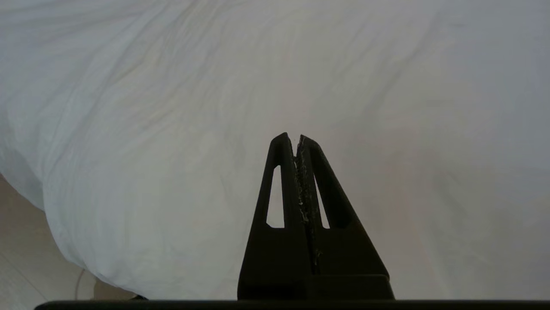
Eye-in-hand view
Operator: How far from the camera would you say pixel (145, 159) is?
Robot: 301 mm
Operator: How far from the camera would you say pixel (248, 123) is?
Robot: 254 mm
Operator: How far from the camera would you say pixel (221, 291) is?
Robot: 250 mm
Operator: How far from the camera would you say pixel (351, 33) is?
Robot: 232 mm
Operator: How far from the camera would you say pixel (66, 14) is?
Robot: 529 mm
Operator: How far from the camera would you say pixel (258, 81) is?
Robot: 258 mm
